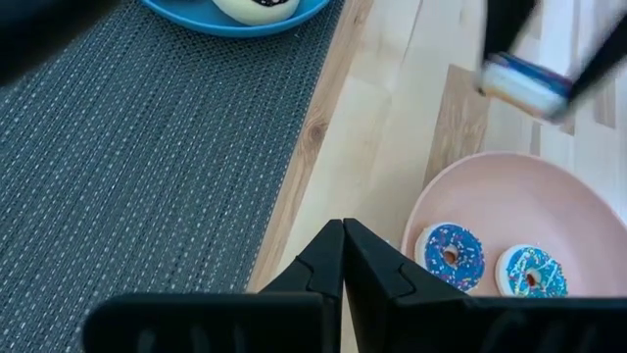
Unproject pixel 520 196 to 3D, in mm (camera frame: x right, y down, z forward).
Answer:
(167, 14, 257)

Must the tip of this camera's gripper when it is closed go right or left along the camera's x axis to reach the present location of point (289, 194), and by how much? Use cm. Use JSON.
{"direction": "left", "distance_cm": 3.0}

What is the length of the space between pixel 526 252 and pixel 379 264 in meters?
0.21

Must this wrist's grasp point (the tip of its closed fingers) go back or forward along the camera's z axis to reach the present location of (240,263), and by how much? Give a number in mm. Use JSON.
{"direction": "forward", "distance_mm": 104}

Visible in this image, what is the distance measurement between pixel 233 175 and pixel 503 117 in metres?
0.24

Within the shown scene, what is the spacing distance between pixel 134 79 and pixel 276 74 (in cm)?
10.9

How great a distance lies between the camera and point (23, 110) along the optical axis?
8.68 inches

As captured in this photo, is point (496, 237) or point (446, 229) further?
point (496, 237)

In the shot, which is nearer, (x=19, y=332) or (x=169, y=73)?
(x=19, y=332)

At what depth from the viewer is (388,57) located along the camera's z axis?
0.941 ft

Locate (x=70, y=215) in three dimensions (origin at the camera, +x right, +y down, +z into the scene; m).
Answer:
(-0.161, 0.023, 0.205)

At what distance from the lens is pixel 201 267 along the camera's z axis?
20.9cm

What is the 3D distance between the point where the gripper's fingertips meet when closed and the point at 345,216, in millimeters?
127

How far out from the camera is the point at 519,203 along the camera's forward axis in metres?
0.26

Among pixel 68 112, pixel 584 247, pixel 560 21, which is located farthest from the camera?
pixel 560 21

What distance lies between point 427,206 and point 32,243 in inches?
10.39

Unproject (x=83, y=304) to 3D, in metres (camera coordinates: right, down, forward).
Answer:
(-0.142, 0.076, 0.192)

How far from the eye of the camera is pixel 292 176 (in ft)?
0.78

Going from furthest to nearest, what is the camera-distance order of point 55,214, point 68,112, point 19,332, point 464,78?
point 464,78 → point 68,112 → point 55,214 → point 19,332

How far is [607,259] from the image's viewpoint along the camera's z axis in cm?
24.4

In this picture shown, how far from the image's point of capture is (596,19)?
0.35 metres

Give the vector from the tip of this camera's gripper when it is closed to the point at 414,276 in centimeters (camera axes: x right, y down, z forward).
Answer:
(1.0, 0.1, -4.4)

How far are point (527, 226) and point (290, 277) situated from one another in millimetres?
257

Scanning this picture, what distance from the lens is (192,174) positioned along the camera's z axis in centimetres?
22.6

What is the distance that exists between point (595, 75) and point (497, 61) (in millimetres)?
44

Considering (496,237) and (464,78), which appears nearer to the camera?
(496,237)

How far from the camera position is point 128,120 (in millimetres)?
231
